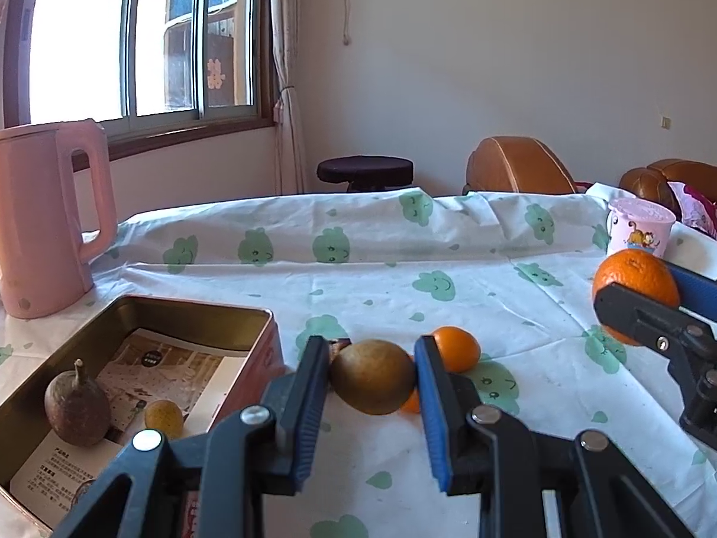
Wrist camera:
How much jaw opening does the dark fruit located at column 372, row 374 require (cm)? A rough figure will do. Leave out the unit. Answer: 3
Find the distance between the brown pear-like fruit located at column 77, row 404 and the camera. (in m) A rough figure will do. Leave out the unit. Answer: 0.15
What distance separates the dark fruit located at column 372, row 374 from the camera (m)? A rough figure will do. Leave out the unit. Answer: 0.11
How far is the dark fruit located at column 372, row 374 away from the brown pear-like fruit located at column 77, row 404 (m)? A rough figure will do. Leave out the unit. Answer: 0.18
